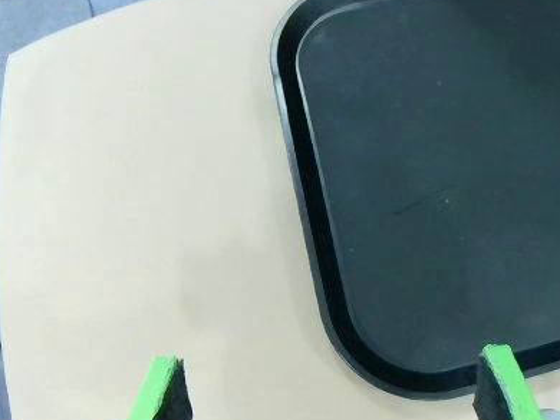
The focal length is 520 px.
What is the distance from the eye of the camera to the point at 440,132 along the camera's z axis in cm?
29.4

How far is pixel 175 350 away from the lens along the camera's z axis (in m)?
0.29

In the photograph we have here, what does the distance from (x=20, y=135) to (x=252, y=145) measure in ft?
0.59

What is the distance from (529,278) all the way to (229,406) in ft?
0.60

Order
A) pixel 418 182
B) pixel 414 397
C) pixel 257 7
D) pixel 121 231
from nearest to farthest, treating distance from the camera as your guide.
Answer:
pixel 414 397, pixel 418 182, pixel 121 231, pixel 257 7

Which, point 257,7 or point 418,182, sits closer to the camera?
point 418,182

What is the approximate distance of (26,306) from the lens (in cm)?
31.4

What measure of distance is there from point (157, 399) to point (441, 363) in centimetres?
18.6

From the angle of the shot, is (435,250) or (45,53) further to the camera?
(45,53)

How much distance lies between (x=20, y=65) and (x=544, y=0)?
39.6 cm

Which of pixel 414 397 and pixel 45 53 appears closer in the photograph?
pixel 414 397

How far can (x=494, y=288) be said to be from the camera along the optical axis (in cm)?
26.4

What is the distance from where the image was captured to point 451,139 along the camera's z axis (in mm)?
292

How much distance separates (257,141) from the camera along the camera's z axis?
0.32 meters

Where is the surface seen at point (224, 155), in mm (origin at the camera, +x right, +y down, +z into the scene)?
(-34, -33, 318)

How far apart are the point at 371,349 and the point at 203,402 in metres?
0.10

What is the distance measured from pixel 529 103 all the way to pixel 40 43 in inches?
14.21

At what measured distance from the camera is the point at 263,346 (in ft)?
0.93

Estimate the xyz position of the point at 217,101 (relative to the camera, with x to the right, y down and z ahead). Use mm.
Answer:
(-41, -70, 329)

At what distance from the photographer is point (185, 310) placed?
295 millimetres

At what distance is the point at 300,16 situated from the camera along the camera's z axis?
322 mm

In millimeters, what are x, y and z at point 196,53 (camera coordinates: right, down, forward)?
(-59, -106, 343)

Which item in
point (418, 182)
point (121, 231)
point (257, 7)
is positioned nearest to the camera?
point (418, 182)
